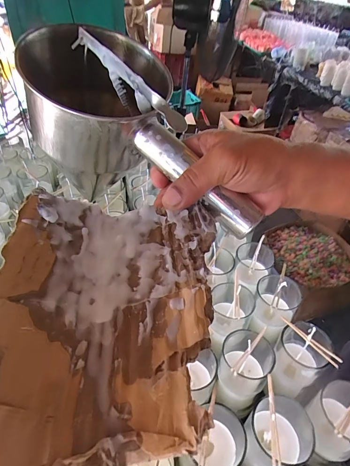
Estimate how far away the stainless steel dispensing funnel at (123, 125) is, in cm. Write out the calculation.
Edge pixels: (99, 28), (239, 237)
True span ≈ 21.6 cm
Apparent span = sqrt((239 - 99)^2 + (237 - 28)^2) = 252 px
Focal length ≈ 300 px
Depth = focal length * true span / apparent span = 300 * 21.6 / 252 = 25.7 cm
